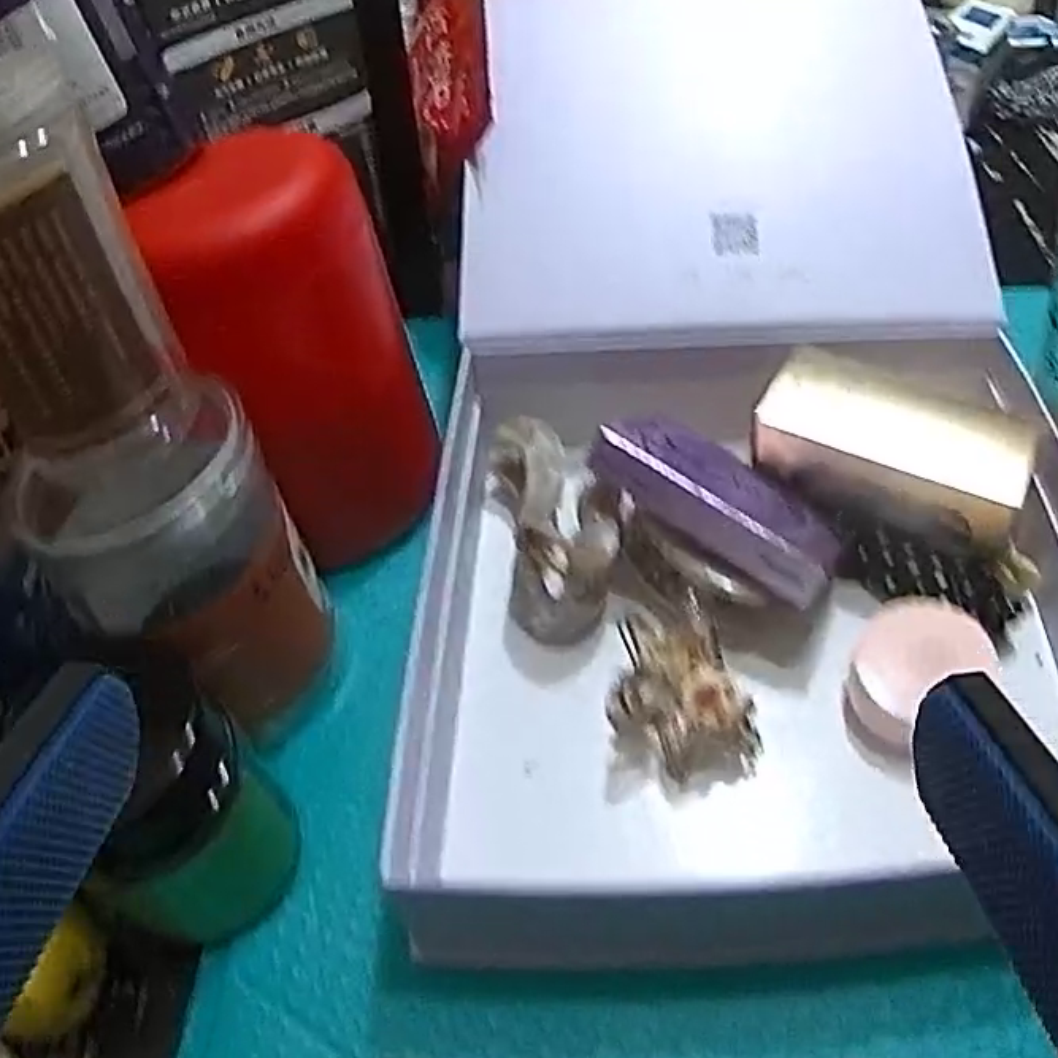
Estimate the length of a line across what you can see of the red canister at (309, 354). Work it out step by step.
Real size ≈ 16.5 cm
Edges: (216, 141), (390, 539)
Size in pixels = √((390 - 216)² + (539 - 141)²) = 434 px
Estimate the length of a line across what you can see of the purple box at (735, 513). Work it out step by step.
Real size ≈ 9.1 cm
Edges: (600, 428), (829, 572)
Size in pixels = √((829 - 600)² + (572 - 428)²) = 271 px
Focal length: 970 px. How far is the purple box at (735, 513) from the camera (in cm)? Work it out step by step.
Depth = focal length × real size / size in pixels = 970 × 9.1 / 271 = 32.6 cm
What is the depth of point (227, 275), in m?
0.296
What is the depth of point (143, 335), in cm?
25.9
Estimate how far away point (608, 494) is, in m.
0.337
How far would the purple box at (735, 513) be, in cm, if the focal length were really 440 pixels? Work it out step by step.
Depth = focal length × real size / size in pixels = 440 × 9.1 / 271 = 14.8 cm
